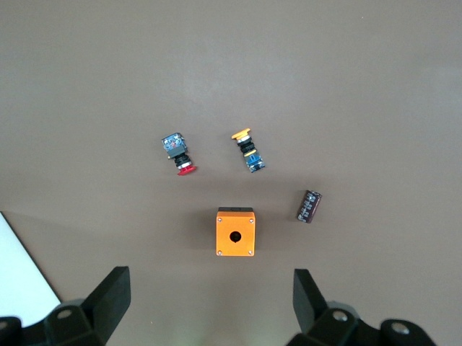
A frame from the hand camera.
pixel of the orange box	<236, 231>
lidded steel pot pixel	not in this picture
